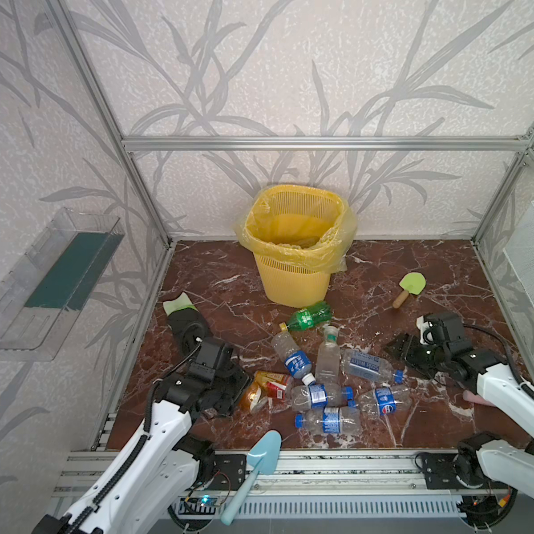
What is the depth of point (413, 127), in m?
0.964
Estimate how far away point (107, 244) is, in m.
0.727
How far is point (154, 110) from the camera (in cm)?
91.2
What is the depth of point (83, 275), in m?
0.655
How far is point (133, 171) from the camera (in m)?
1.015
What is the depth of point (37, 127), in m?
0.693
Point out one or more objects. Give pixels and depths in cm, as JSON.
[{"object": "green trowel wooden handle", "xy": [414, 282], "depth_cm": 110.7}, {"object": "green plastic soda bottle", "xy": [321, 313], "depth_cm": 97.3}, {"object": "aluminium frame rail", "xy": [130, 143], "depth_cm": 96.1}]
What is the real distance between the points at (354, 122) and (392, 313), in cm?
59.1
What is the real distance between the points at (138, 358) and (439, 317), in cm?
81.5
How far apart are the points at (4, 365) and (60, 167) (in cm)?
44.1
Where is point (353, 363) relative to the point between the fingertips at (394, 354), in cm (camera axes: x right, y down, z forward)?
-10.3, 2.5, 1.0
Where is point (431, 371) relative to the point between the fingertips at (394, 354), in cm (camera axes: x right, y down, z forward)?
4.6, 0.1, -13.6
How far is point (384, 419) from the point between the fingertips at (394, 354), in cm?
16.1
